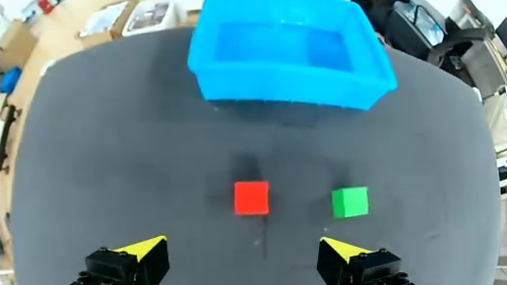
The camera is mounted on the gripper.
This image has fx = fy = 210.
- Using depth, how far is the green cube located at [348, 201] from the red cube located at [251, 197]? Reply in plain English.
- Somewhere around 100 mm.
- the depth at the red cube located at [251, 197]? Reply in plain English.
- Around 190 mm.
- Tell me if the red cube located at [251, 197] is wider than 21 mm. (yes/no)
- Yes.
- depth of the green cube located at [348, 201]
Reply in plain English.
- About 189 mm.
